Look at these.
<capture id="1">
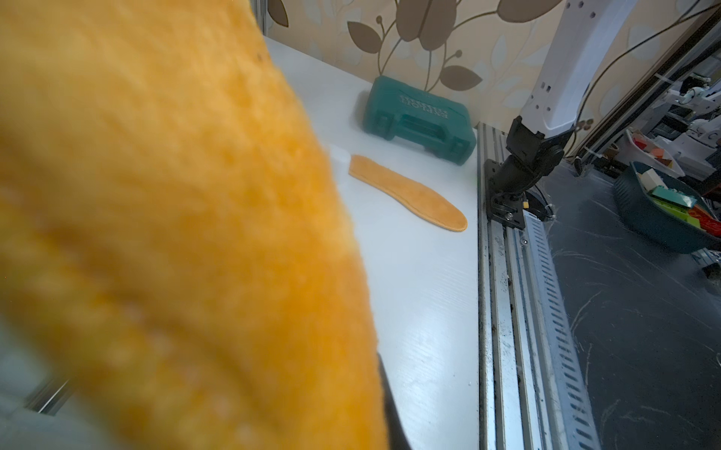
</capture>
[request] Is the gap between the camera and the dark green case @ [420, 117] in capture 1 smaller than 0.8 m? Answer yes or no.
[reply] yes
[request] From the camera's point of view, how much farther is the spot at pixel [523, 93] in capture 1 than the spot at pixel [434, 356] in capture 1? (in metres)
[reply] 0.391
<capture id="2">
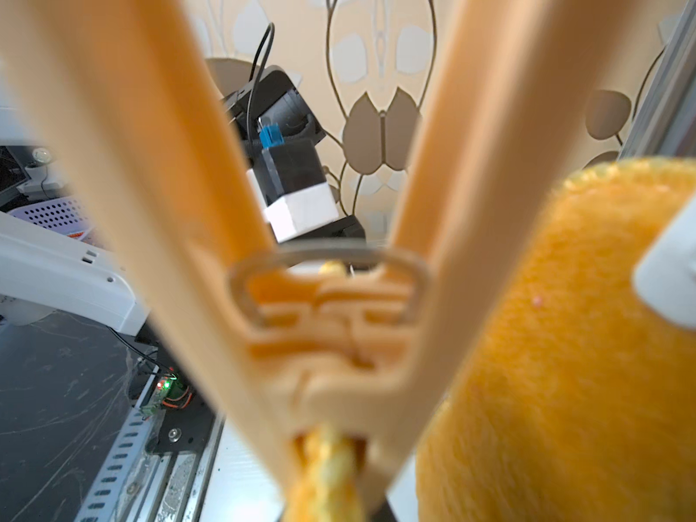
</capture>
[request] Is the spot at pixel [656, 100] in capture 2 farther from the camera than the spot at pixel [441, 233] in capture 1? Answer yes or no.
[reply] yes
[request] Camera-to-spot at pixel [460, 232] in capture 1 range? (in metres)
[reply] 0.417
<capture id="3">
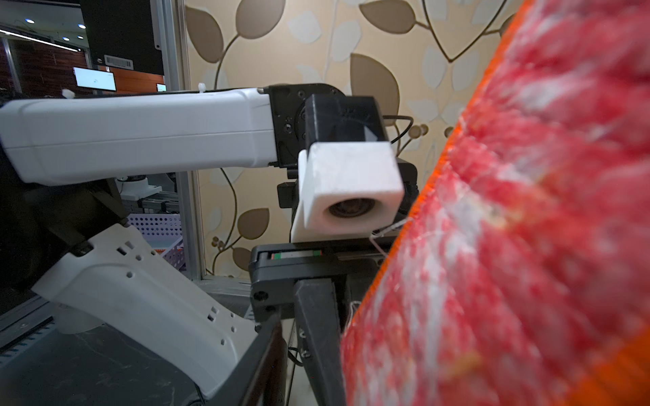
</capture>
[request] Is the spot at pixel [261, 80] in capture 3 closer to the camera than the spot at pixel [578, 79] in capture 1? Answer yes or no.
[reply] no
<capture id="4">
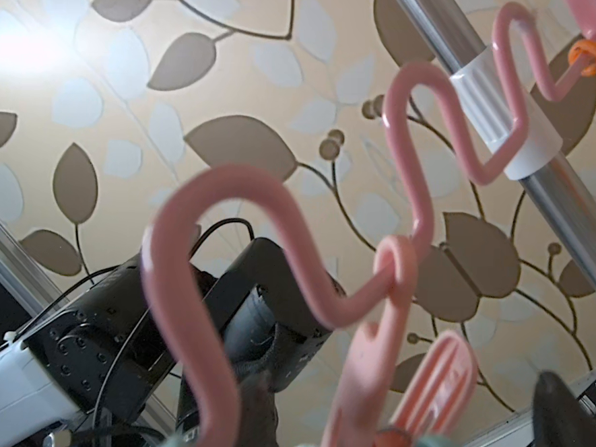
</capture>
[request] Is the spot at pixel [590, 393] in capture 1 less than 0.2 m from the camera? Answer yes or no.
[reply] no
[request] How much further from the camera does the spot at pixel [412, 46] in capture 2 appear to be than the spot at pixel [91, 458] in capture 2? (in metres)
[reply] 0.128
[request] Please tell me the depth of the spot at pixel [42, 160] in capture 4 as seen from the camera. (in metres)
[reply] 0.760
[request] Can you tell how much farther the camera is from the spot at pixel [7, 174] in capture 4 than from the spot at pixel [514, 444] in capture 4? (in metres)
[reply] 0.230
